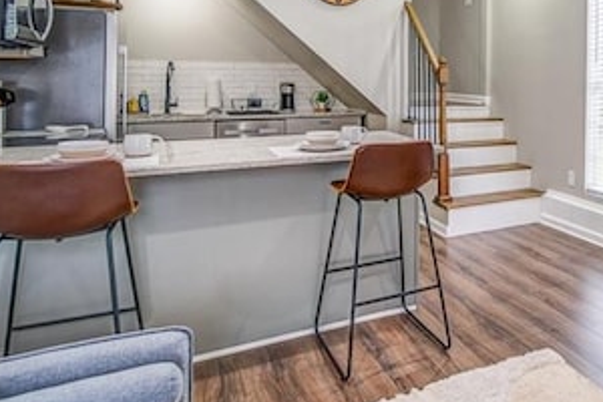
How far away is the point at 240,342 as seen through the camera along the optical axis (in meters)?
2.80

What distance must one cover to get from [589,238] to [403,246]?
197 centimetres

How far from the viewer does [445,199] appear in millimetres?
4334

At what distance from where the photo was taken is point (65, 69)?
4.48m

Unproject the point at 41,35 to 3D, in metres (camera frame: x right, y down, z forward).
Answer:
(-1.57, -1.07, 3.72)

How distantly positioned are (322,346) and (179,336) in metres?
1.18

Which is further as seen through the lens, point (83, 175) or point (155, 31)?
point (155, 31)

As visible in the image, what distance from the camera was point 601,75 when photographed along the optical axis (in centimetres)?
373

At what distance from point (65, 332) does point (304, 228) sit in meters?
1.04

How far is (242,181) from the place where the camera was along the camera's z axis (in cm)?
264

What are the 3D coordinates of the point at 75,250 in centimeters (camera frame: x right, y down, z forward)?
(-86, 17, 247)

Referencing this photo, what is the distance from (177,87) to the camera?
5.58 meters

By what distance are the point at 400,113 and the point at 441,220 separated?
1305mm

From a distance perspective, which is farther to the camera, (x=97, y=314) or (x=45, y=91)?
(x=45, y=91)

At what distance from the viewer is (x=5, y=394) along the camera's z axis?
154 cm

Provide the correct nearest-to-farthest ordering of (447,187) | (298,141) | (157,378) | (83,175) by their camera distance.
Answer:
1. (157,378)
2. (83,175)
3. (298,141)
4. (447,187)

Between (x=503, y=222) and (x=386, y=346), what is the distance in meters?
2.20

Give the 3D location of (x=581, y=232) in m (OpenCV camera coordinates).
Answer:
(2.25, 0.27, 3.98)

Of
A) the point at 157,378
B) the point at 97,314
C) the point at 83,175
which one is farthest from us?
the point at 97,314

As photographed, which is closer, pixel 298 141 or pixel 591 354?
pixel 591 354

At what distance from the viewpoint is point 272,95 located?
5790mm

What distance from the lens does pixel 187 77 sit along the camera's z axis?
5.59 m

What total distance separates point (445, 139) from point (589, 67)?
52.9 inches
